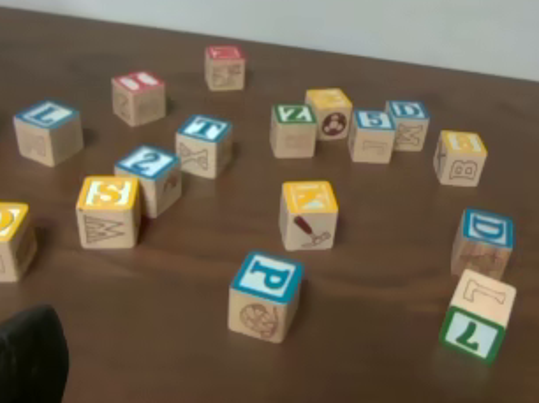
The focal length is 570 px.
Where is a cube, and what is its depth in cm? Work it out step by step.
Position in the image: (270, 275)
Endpoints: (253, 335), (274, 257)
Apparent size = sqrt((274 - 253)^2 + (335 - 257)^2) = 81 px
True size ≈ 4.0 cm
Depth = focal length * true size / apparent size = 570 * 4.0 / 81 = 28.1 cm
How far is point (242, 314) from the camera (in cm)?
28.4
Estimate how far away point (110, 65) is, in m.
0.514
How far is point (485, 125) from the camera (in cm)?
52.5
